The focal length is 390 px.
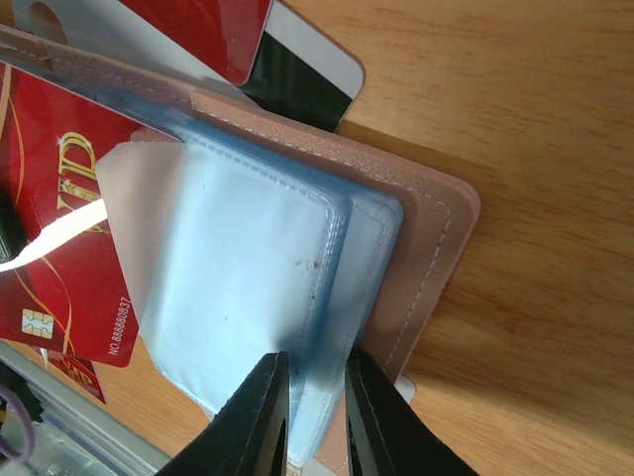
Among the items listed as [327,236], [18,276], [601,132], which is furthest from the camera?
[18,276]

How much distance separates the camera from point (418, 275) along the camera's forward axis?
0.249ft

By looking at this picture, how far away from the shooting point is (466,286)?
0.073 m

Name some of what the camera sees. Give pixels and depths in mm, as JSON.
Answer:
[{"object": "black-striped card", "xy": [297, 84], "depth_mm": 68}, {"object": "card holder", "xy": [426, 248], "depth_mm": 72}]

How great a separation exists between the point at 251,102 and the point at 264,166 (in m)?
0.013

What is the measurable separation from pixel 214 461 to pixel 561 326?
0.198ft

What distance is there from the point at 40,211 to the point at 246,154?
58 mm

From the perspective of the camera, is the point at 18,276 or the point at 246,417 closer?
the point at 246,417

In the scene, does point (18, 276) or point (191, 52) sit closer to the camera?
point (191, 52)

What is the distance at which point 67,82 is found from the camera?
0.284 ft

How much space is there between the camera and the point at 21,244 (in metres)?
0.097

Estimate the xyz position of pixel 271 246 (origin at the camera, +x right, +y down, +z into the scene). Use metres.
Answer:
(-0.009, 0.002, 0.081)

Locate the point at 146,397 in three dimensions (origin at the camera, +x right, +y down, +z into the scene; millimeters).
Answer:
(-87, 84, 201)

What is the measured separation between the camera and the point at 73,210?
3.75 inches

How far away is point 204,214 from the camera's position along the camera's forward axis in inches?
3.41

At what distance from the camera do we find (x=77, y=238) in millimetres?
99

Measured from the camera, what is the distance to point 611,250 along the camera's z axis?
5.7cm
